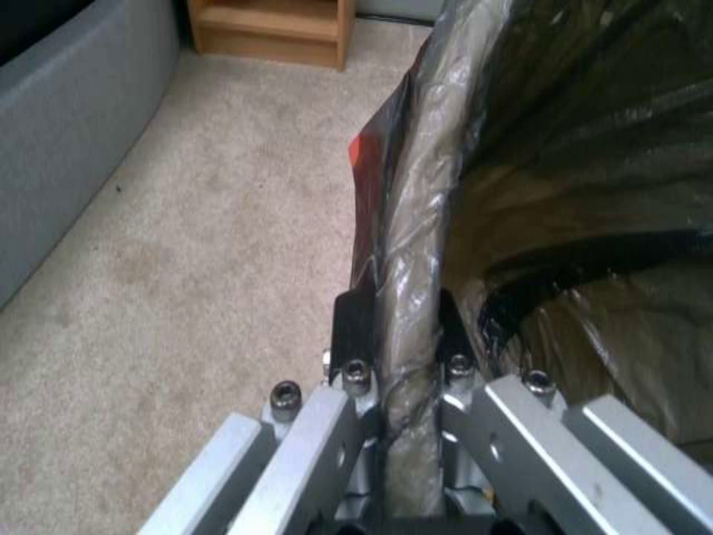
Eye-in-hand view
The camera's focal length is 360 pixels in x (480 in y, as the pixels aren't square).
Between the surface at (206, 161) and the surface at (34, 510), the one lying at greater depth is the surface at (206, 161).
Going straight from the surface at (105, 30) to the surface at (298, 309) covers 49.3 cm.
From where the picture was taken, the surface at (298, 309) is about 54.1 cm away.
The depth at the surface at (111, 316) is 50.3 cm.
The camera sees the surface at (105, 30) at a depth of 61.6 cm.
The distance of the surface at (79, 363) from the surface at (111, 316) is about 6.0 cm.
